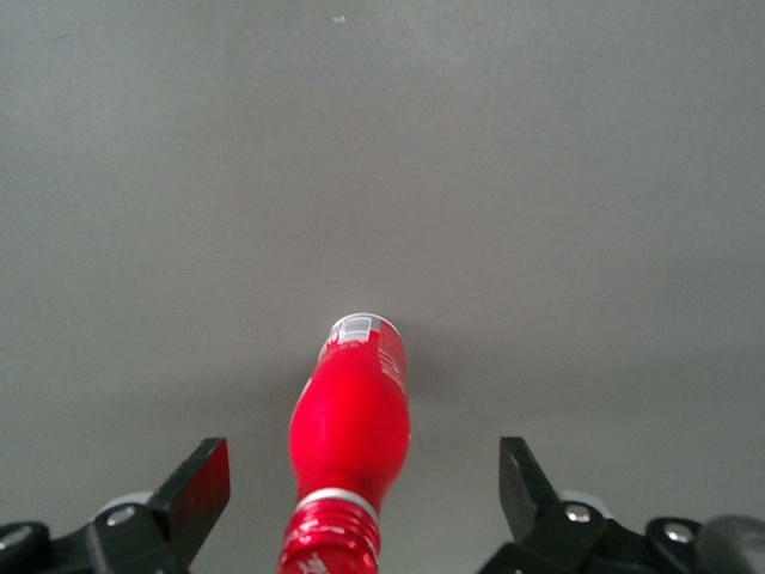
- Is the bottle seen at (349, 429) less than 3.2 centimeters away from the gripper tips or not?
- yes
